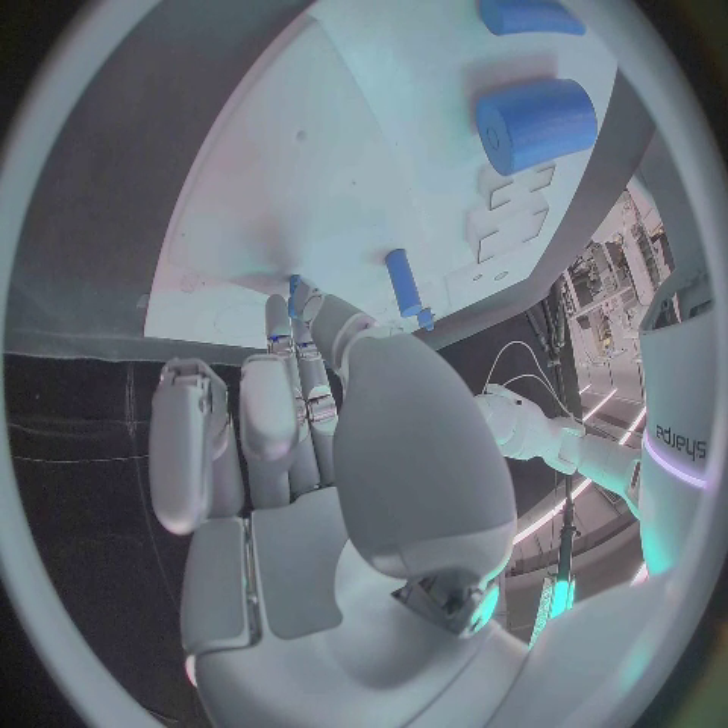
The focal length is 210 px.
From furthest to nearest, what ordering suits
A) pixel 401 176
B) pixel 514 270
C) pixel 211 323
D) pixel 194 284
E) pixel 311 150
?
pixel 514 270, pixel 211 323, pixel 194 284, pixel 401 176, pixel 311 150

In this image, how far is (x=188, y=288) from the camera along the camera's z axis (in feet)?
0.386

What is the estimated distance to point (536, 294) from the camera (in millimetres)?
419

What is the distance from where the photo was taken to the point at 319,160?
7.8 centimetres

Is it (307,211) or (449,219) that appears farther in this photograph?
(449,219)

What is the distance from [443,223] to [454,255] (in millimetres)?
49

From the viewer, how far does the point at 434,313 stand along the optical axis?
305mm

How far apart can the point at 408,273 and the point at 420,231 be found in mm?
33

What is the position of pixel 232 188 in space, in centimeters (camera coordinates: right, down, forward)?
(-5.9, -6.7, 7.4)

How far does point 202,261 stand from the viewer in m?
0.104

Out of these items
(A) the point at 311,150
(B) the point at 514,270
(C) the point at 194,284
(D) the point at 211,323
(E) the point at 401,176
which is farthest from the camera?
(B) the point at 514,270

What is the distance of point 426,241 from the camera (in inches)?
5.99

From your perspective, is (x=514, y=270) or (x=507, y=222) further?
(x=514, y=270)

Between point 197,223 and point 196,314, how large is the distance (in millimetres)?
90

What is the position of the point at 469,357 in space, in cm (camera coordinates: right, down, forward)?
(42.7, -1.9, 70.2)

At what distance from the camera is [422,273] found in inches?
7.69

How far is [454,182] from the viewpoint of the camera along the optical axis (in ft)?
0.334

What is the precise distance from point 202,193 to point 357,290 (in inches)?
5.86

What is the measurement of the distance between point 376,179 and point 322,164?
0.031 metres

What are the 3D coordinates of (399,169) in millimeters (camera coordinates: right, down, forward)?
(24, -84, 90)

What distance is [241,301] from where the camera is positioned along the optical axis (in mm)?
156

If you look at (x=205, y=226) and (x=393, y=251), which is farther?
(x=393, y=251)
